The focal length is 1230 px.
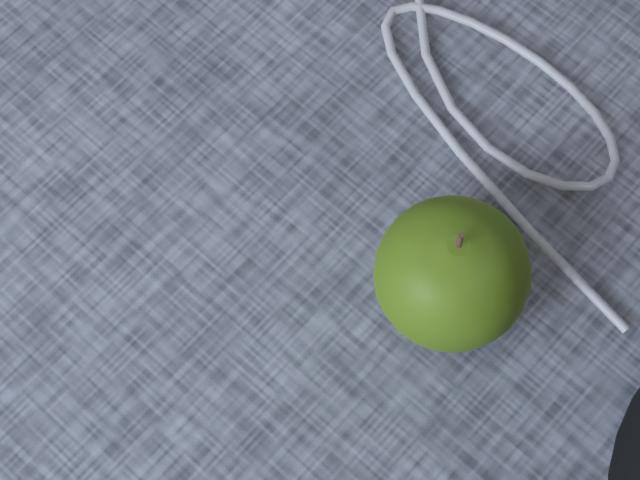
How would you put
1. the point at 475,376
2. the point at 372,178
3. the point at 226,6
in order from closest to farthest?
the point at 475,376, the point at 372,178, the point at 226,6

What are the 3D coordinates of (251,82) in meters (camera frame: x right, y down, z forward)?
(-0.033, -0.075, 0.588)

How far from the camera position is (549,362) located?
53.1 cm

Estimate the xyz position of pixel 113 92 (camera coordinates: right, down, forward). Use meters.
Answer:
(-0.098, -0.070, 0.587)

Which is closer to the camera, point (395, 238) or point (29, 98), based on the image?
point (395, 238)

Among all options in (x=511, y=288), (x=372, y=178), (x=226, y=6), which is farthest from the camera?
(x=226, y=6)

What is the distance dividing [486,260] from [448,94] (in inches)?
4.74

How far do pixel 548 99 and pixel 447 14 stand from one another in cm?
6.5

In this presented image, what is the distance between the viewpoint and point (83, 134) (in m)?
0.578

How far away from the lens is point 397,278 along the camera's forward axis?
49.4 cm

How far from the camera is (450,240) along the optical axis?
48.9 centimetres

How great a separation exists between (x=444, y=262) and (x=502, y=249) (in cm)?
2.5

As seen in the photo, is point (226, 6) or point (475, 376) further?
point (226, 6)

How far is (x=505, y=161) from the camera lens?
566 millimetres

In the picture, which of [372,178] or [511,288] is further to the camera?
[372,178]

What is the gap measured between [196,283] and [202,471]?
0.277 feet

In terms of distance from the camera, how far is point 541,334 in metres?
0.536

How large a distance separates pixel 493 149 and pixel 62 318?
209mm

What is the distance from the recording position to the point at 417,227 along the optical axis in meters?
0.496

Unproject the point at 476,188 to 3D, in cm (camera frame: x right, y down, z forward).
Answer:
(7.2, -2.4, 56.5)

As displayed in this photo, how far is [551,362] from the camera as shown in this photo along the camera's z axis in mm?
531

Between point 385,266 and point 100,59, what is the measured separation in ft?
0.622

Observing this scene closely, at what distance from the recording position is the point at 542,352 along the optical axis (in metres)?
0.533
